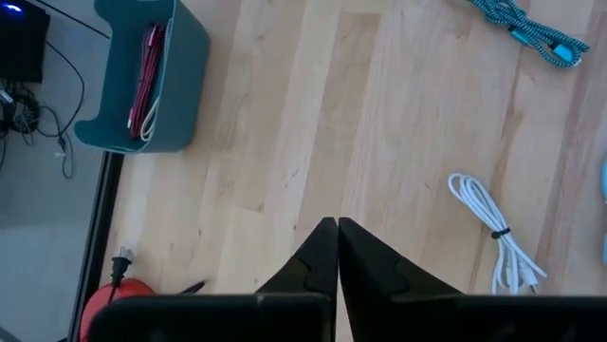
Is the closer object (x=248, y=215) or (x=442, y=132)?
(x=442, y=132)

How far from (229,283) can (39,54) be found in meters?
2.38

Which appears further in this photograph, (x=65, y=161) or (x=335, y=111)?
(x=65, y=161)

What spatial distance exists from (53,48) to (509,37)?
2.47 meters

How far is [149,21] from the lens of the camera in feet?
1.38

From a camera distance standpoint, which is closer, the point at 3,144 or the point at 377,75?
the point at 377,75

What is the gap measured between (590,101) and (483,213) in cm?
13.5

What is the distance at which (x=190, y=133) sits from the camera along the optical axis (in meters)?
0.41

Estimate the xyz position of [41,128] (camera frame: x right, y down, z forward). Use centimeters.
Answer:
(-165.6, -28.4, 189.9)

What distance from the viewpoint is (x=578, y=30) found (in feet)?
0.90

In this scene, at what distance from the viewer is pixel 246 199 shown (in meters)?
0.39

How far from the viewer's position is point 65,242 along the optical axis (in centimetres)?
177.2

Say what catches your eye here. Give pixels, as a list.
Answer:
- tied white cable (497, 235)

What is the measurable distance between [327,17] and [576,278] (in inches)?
14.21

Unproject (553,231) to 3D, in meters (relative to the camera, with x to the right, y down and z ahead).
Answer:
(0.222, 0.051, 0.273)

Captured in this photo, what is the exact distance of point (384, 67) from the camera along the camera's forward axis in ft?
1.10

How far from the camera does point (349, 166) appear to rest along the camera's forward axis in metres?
0.34

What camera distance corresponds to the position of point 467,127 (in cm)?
30.3
